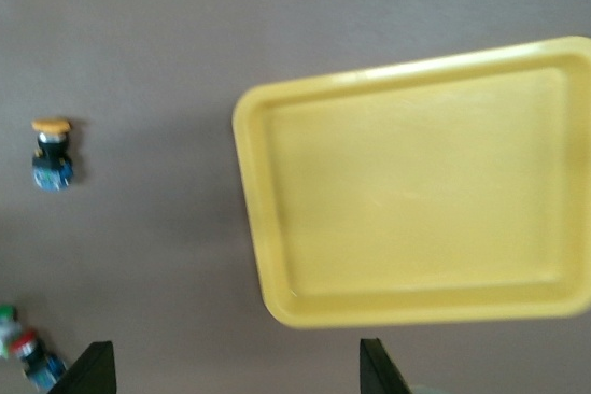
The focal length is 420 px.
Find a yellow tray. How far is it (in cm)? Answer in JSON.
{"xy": [424, 191], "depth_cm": 42.4}
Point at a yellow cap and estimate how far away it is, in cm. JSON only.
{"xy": [51, 126], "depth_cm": 45.4}
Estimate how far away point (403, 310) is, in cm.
44.1
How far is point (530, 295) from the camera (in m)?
0.42
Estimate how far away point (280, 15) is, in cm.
40.1
